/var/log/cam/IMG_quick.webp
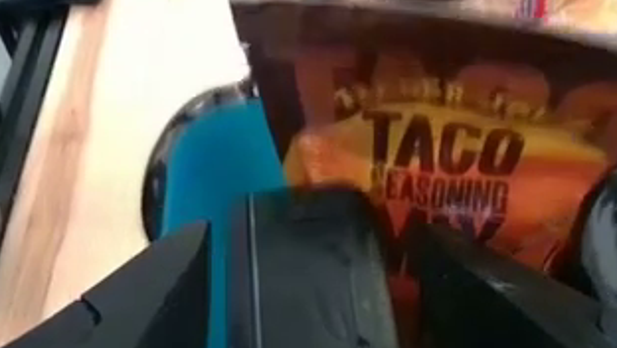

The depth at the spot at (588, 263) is 0.094 m.
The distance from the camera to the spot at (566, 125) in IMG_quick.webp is 0.117 m.
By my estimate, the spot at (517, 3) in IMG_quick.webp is 0.304 m from the camera.
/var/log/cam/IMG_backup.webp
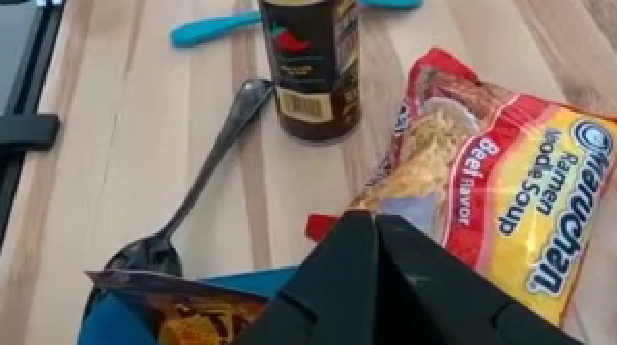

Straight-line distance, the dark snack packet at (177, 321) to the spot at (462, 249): 0.125 m.
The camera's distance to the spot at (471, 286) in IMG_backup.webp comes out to 0.078 m.
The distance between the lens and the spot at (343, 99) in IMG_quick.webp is 0.129 m.
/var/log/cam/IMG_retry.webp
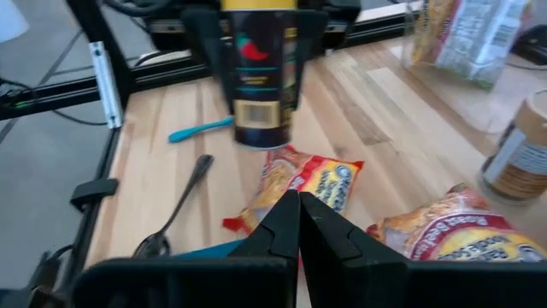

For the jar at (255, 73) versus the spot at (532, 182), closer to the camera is the jar at (255, 73).
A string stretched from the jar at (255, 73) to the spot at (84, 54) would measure 3.406 m.
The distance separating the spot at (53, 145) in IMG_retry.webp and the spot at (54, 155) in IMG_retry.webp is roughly 0.114 m.
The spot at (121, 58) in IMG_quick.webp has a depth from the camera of 0.291 m.
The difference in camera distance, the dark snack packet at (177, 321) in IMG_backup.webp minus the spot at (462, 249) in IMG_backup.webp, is -0.058 m.
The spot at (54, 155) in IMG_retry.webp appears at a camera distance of 1.762 m.
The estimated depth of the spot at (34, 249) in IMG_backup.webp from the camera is 0.356 m.
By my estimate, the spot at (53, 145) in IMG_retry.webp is 1.834 m from the camera.
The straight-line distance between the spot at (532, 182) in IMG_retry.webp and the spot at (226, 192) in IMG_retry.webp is 0.327 m.
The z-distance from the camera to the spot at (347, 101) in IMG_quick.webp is 0.129 m.
